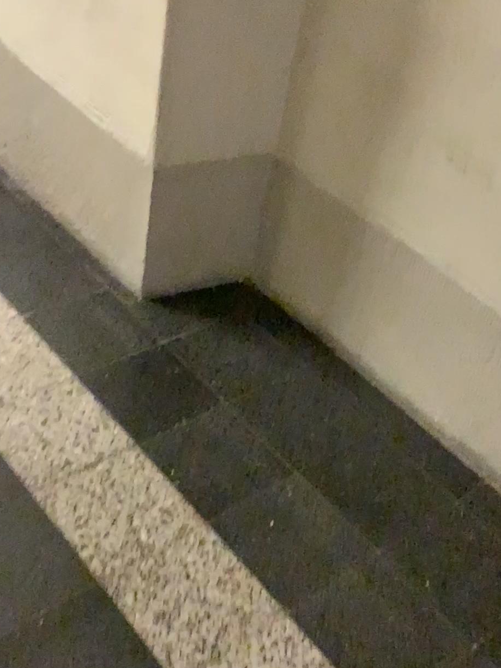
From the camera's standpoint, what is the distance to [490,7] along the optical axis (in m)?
1.29

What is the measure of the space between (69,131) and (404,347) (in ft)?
2.74

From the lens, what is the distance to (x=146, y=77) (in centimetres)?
153

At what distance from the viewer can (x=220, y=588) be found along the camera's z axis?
4.27ft

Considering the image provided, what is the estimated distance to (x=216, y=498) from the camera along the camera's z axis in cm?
143

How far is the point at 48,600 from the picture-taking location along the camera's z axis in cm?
124

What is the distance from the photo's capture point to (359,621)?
4.24 ft

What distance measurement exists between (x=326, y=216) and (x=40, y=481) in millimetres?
735

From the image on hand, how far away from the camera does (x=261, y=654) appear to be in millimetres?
1227

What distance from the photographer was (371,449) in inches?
61.9

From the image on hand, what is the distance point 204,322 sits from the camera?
1.78 metres

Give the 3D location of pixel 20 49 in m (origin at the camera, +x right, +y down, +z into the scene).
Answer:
(-0.49, -0.61, 1.89)

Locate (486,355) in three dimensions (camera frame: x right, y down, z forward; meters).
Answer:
(0.40, 0.04, 1.49)

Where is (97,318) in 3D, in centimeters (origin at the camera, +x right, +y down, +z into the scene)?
(-30, -3, 174)

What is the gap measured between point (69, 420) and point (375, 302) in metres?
0.61

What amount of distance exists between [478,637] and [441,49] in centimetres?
91

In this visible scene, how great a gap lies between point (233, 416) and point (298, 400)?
0.14 meters

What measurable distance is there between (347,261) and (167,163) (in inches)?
15.3
